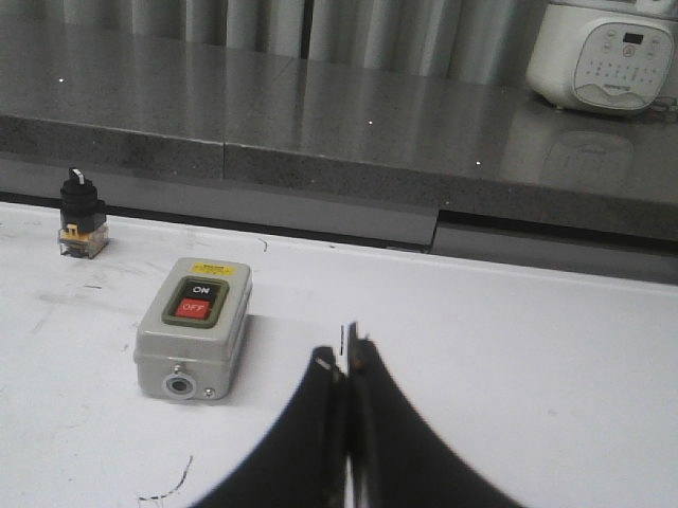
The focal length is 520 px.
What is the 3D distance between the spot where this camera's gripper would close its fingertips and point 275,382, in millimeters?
252

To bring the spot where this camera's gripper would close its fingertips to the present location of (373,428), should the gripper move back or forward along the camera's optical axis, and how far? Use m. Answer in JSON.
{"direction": "back", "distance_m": 0.037}

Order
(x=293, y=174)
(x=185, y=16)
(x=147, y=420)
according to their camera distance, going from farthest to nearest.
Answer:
(x=185, y=16) → (x=293, y=174) → (x=147, y=420)

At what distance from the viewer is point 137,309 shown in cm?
40.9

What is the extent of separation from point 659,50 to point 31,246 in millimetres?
891

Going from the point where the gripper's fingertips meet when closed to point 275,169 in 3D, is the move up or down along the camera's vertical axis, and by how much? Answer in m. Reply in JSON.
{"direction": "up", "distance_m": 0.102}

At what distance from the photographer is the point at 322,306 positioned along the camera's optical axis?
0.446 meters

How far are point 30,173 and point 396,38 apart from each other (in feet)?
2.509

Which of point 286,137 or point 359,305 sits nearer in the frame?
point 359,305

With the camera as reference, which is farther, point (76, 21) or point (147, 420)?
point (76, 21)

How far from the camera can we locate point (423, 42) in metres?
1.057

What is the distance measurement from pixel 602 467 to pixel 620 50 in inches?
27.77

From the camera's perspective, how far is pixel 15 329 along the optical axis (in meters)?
0.370

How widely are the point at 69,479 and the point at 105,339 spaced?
0.117m

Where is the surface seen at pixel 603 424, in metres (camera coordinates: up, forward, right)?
(-0.126, 0.362, 0.184)

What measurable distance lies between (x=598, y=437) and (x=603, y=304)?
7.61 inches

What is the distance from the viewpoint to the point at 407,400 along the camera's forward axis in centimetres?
8.6

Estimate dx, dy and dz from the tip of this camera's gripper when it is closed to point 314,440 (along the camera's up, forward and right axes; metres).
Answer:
(0.003, -0.040, -0.006)

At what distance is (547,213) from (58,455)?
17.76 inches

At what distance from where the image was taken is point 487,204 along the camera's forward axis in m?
0.516

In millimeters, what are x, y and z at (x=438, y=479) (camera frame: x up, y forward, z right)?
(-30, 66, 13)

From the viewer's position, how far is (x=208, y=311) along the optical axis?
1.085 feet

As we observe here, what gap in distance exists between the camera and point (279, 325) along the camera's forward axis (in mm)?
415

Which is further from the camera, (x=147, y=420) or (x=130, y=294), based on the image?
(x=130, y=294)

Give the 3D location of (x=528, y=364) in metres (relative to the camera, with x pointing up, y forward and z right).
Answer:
(-0.096, 0.411, 0.150)

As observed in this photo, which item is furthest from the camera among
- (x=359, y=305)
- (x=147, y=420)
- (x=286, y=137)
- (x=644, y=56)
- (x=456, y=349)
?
(x=644, y=56)

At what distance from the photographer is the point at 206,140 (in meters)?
0.501
